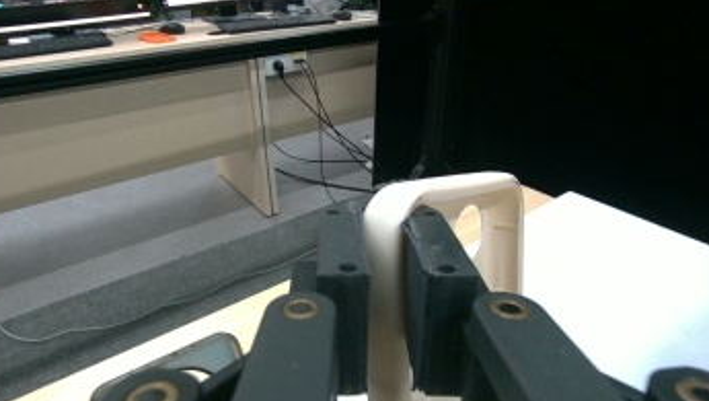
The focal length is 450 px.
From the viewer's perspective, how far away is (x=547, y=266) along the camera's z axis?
0.52m

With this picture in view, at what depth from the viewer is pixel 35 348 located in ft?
4.22

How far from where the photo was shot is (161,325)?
1362mm

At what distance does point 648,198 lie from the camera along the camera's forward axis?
1.08m

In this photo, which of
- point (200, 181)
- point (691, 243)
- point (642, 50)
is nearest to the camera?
point (691, 243)

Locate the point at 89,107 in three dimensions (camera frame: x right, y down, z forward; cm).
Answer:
(-81.6, -28.5, 133.7)

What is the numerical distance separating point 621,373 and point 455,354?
1.294 feet

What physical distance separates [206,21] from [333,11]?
0.52m

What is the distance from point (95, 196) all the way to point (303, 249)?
1.14 metres

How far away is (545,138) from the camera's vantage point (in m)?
1.27

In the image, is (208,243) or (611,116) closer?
(611,116)

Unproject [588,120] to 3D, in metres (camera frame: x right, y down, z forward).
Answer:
(0.594, -0.203, 1.150)

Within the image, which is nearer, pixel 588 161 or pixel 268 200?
pixel 588 161

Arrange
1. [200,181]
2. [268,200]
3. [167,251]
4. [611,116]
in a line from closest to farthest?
1. [611,116]
2. [167,251]
3. [268,200]
4. [200,181]

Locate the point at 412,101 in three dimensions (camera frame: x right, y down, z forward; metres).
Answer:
(0.197, -0.340, 1.549)

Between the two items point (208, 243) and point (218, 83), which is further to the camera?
point (208, 243)

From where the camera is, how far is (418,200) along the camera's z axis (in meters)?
0.11

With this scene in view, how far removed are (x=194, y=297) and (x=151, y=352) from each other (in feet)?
3.57

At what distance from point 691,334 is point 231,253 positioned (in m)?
1.47

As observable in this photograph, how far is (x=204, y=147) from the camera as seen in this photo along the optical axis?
160.2 centimetres

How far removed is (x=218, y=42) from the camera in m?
1.12

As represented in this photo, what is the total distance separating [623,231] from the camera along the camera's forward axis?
57.7cm

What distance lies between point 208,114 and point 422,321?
160.5 cm
